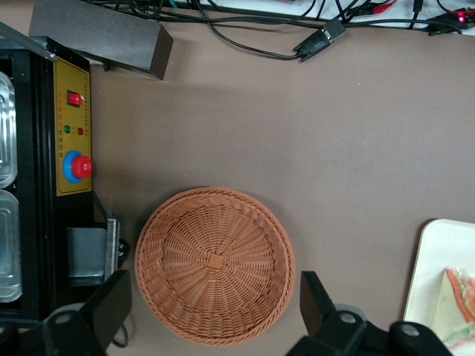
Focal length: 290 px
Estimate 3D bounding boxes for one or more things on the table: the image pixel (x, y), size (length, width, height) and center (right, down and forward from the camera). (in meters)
- black cable connector: [323, 38], [0.088, 0.034, 0.020], [0.147, -0.245, 0.516] m

